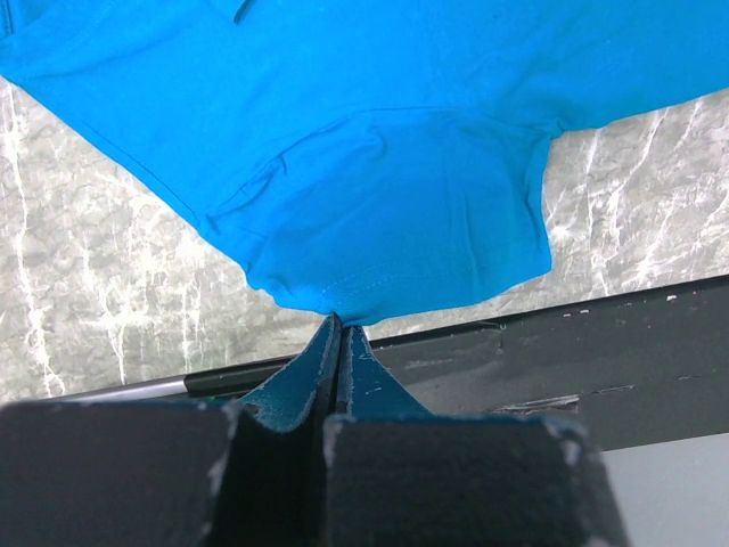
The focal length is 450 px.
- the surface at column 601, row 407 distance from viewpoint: 31 cm
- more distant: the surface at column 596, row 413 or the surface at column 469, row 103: the surface at column 596, row 413
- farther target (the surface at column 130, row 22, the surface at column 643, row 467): the surface at column 643, row 467
